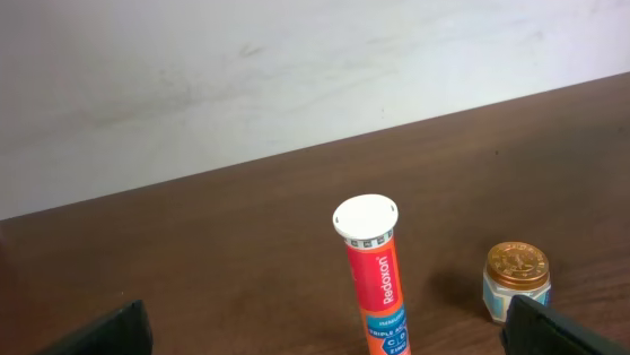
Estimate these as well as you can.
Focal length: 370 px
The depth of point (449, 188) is 429 millimetres.
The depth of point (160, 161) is 621 millimetres.
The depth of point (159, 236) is 485 millimetres.
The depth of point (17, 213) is 648 millimetres.
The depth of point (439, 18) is 548 millimetres.
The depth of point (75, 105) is 573 millimetres.
